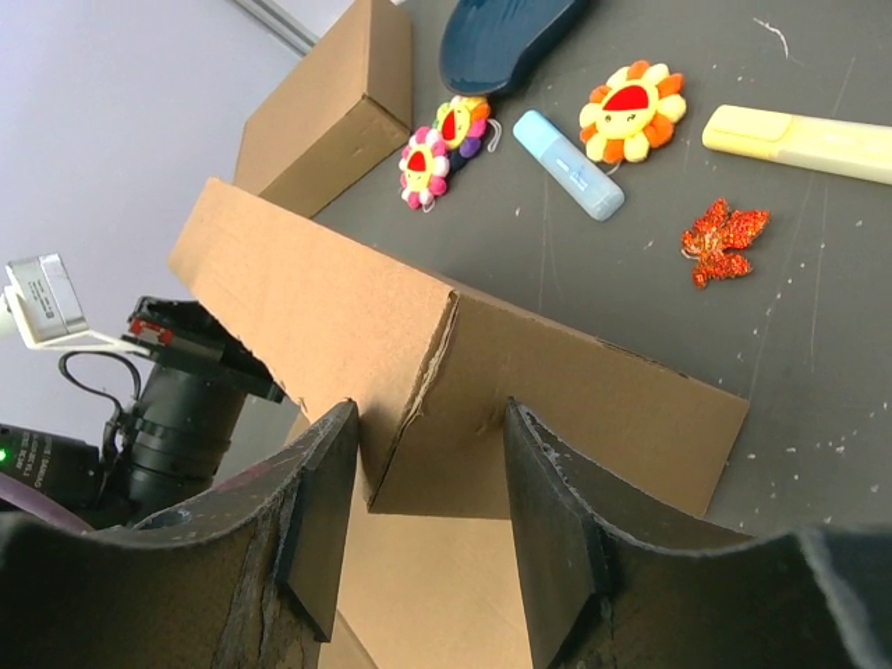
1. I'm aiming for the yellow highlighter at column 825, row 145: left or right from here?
Right.
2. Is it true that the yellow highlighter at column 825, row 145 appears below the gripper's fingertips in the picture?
No.
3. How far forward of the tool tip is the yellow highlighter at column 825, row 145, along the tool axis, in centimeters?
Around 14.8 centimeters.
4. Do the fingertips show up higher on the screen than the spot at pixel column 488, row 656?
Yes.
